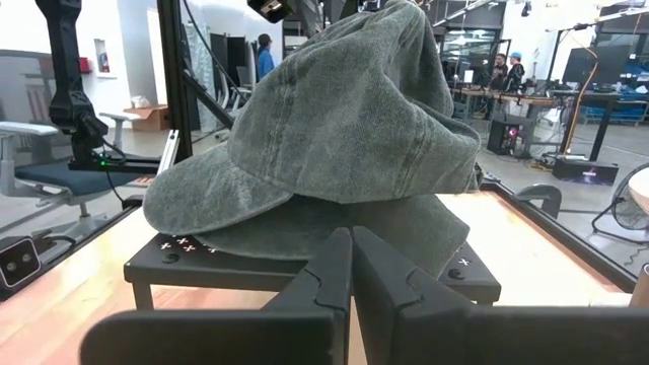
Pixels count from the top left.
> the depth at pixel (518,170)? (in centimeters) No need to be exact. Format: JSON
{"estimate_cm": 395}
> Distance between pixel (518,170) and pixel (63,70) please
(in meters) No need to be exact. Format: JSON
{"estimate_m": 4.39}
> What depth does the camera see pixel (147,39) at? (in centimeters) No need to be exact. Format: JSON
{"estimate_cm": 489}
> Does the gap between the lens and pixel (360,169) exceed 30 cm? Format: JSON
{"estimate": false}
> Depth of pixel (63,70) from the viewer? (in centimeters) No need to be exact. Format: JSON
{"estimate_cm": 68}
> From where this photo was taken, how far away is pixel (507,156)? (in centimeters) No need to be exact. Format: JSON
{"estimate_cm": 462}
